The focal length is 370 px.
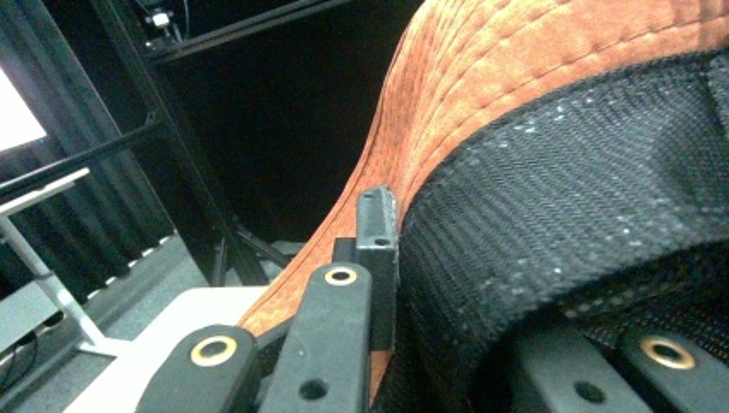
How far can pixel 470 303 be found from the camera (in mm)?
67

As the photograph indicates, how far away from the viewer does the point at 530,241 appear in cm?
6.3

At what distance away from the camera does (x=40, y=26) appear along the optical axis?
1.807 metres

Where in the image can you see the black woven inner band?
(583, 188)

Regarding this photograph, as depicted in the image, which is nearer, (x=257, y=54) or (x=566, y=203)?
(x=566, y=203)

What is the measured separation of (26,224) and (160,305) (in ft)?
2.483

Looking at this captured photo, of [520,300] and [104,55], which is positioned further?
[104,55]

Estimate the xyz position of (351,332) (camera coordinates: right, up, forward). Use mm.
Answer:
(-2, -21, 63)

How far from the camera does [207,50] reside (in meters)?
1.161

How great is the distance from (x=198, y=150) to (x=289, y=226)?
18.32 inches

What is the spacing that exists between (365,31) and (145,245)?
6.501ft

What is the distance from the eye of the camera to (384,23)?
102.7cm

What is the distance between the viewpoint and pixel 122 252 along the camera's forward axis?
85.36 inches

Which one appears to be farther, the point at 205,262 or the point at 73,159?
the point at 205,262

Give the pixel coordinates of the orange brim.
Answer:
(516,78)

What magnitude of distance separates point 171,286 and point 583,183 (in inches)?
84.39

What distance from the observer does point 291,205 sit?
150.8cm

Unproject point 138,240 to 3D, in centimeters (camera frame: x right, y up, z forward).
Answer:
(-137.2, -20.0, 225.0)

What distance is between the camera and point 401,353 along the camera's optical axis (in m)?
0.085
